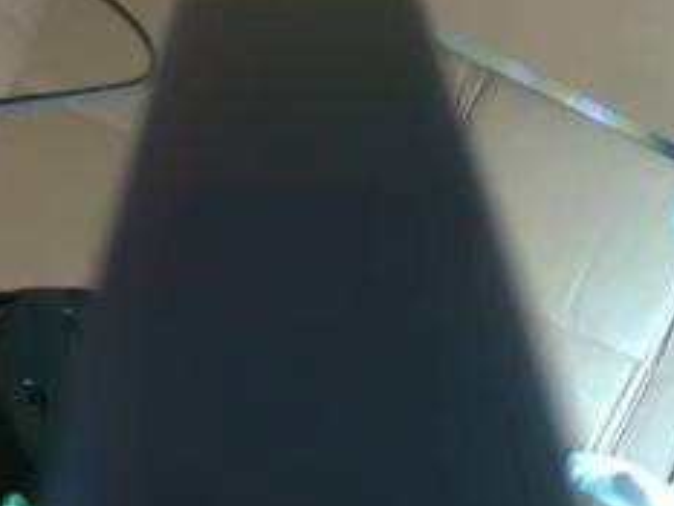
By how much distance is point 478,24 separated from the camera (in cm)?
92.0

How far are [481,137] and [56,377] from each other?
85.3 centimetres

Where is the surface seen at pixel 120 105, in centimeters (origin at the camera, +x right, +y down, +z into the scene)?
(-22.9, -15.4, 97.9)

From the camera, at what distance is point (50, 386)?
0.635ft

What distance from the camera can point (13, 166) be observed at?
972 mm

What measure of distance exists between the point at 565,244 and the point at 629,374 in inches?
6.34

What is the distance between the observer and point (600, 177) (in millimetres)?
1029

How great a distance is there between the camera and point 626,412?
1057mm

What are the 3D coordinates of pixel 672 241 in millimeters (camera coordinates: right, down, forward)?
(351, -10, 1045)

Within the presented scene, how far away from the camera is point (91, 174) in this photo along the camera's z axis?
979 mm

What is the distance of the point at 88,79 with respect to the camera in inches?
38.63

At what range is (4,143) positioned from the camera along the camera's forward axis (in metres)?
0.970

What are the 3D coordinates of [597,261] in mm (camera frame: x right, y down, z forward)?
(272, 11, 1036)

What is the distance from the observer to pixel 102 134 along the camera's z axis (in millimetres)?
979
